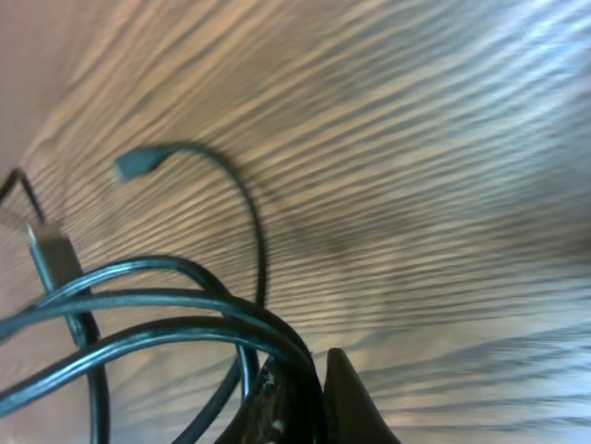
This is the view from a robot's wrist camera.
Input: Tell me the distance between the camera and the spot at column 361, row 419.
A: 12.5 cm
B: 6.0 cm
C: 2.9 cm
D: 1.4 cm
Output: B
Input: Where along the depth axis is the spot at column 402, row 112, counting from the camera?
A: 3.3 cm
B: 6.0 cm
C: 11.0 cm
Output: C
Input: Give me the range from the camera to the spot at column 418, row 131.
A: 33.1 cm
B: 10.9 cm
C: 6.2 cm
D: 18.9 cm
Output: B
Input: How long would a straight line from the spot at column 163, row 379 to the spot at column 184, row 65 be?
A: 20.0 cm
B: 32.5 cm
Output: A
Input: Check if the spot at column 163, row 379 is closer to camera than the spot at column 271, row 31.
A: Yes
B: No
Output: B
Input: what is distance of the spot at column 457, row 302 to the camera
A: 16.6 cm
B: 11.7 cm
Output: B
